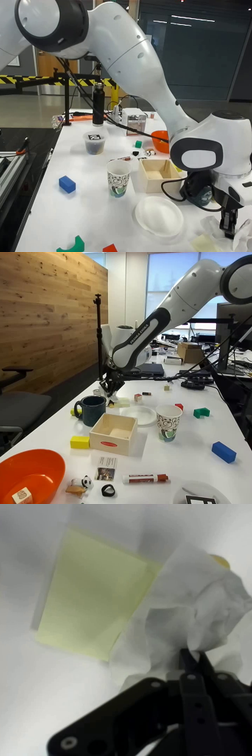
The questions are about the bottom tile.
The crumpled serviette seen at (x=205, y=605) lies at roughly 14.4 cm from the camera.
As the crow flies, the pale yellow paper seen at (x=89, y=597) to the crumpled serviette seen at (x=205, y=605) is 7.0 cm.
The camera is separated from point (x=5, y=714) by 23.1 cm.
